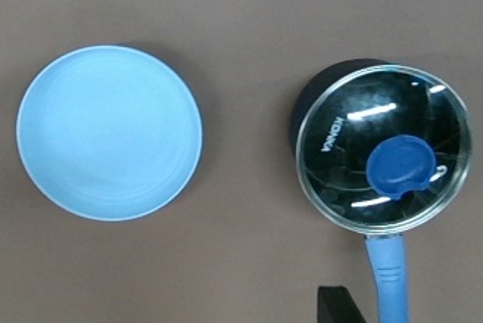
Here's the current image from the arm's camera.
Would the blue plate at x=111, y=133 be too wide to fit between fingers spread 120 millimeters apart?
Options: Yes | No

Yes

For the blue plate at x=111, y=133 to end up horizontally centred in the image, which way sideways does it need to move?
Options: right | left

right

